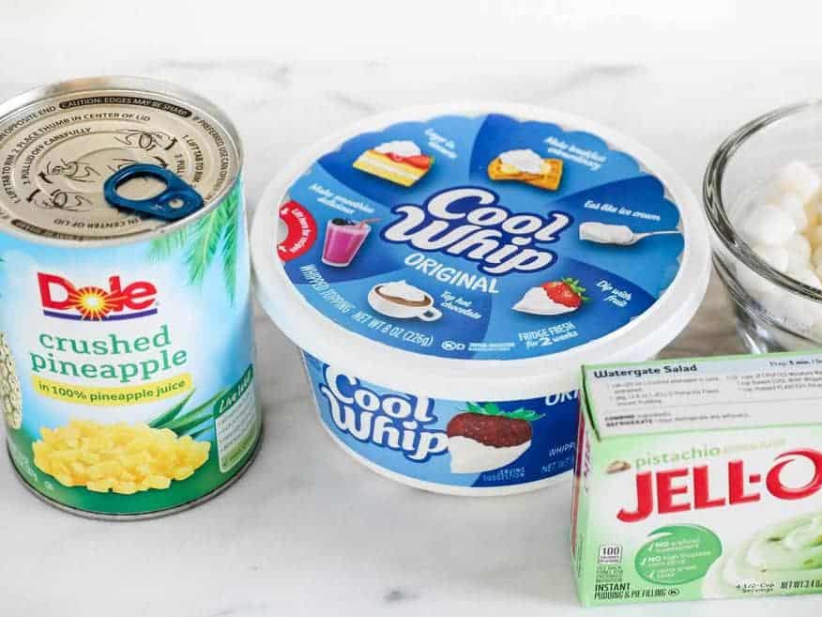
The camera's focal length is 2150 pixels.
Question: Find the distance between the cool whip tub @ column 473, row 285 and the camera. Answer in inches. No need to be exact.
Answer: 27

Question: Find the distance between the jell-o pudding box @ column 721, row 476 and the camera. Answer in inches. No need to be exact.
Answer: 25

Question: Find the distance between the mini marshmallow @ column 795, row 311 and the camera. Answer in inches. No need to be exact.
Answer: 27

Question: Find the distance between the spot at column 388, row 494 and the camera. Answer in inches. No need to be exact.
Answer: 27

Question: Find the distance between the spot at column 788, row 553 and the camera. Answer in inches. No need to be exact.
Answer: 26

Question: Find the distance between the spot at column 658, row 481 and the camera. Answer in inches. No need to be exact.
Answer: 25

